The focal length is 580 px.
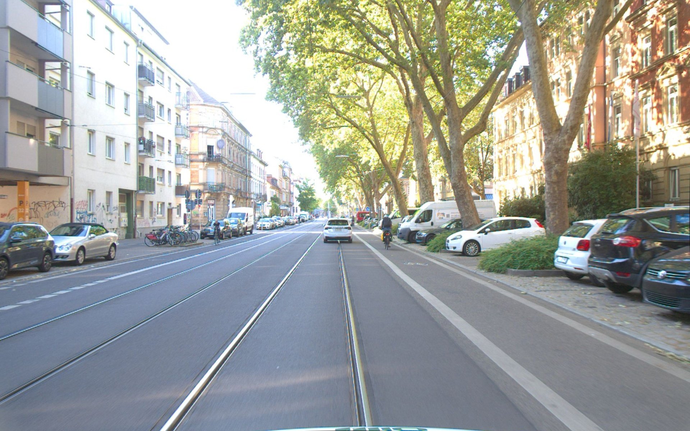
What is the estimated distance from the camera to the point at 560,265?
45.8 feet

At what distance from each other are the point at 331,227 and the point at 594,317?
2479cm

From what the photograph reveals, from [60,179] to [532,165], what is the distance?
123 ft

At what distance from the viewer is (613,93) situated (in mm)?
35482

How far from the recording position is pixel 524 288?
12.9 m

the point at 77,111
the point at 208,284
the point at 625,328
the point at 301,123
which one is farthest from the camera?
the point at 301,123

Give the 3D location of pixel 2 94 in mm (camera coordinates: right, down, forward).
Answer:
(-14498, -4658, 24175)

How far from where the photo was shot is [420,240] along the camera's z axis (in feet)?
107

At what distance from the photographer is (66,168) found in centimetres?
2908

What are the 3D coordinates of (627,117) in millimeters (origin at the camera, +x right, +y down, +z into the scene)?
(16269, -5274, 34074)

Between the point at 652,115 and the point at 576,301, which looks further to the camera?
the point at 652,115

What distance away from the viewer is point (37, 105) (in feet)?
86.3

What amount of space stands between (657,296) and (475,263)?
1061cm

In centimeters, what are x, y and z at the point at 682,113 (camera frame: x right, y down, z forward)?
(1613, -457, 2818)

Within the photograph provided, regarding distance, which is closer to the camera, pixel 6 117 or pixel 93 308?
pixel 93 308

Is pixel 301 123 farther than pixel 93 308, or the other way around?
pixel 301 123

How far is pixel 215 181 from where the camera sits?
245 ft

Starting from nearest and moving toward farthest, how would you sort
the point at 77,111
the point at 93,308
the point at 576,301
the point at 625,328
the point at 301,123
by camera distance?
the point at 625,328 → the point at 93,308 → the point at 576,301 → the point at 77,111 → the point at 301,123

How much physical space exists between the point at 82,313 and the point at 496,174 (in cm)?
5597

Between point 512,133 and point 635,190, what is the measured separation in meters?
28.2

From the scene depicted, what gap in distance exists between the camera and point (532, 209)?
144ft

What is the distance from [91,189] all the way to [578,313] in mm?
32121

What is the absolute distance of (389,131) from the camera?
6254cm
